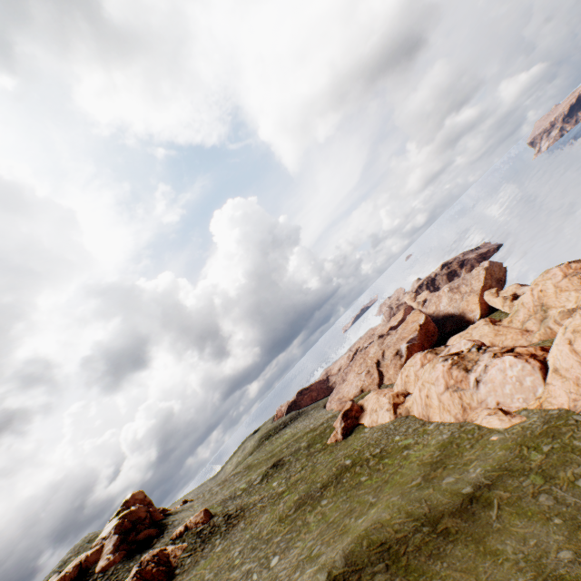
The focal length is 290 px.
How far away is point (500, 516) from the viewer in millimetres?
16375

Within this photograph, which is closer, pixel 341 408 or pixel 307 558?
pixel 307 558

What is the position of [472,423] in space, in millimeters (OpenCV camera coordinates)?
(19051, 13920, 30406)

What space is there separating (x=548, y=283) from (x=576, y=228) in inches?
1758

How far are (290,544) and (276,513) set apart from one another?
8.75m

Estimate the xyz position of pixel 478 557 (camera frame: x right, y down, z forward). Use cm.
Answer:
(939, 1332, 1448)

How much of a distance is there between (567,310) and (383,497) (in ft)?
116

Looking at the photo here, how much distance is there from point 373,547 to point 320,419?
55950mm

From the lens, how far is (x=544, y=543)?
1353cm

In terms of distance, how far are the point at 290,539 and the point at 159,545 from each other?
2330 centimetres

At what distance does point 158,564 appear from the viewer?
3459 centimetres

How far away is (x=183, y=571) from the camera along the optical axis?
109 ft

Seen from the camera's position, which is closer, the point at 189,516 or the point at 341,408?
the point at 189,516

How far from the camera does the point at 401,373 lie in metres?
54.3

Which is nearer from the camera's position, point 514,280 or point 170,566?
point 170,566

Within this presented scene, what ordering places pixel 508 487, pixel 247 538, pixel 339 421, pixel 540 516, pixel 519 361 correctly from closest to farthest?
pixel 540 516 → pixel 508 487 → pixel 519 361 → pixel 247 538 → pixel 339 421

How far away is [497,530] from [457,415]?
1939 centimetres

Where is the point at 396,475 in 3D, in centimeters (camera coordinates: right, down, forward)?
(1038, 1812, 2850)

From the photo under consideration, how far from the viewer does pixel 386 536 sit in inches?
715

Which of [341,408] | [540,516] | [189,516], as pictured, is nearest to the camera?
[540,516]

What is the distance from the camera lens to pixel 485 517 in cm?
1672

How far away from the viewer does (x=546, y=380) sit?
2667 centimetres

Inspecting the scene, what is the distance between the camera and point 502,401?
2941 cm
